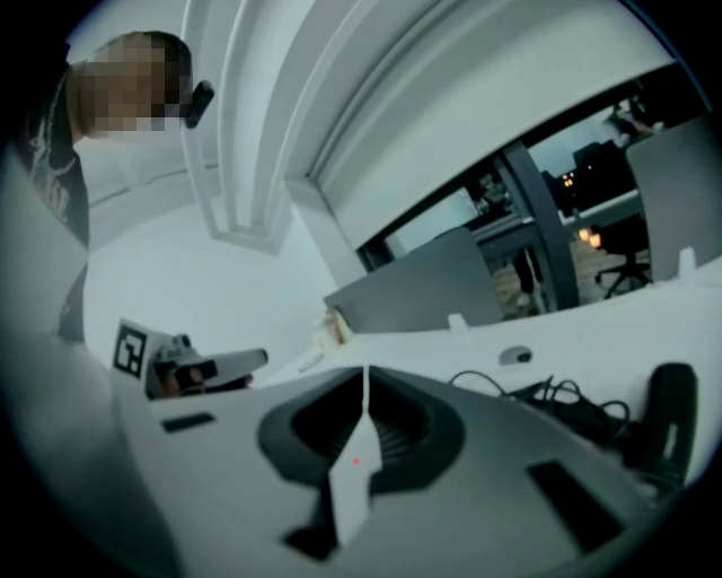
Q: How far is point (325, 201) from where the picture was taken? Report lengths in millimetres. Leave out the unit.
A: 1032
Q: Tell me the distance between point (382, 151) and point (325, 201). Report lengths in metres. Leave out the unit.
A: 0.528
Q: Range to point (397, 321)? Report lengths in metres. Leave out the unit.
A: 0.584
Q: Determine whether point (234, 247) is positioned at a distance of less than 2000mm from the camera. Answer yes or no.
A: yes
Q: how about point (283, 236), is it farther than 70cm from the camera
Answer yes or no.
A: yes
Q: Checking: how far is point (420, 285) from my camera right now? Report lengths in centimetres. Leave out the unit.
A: 44.7
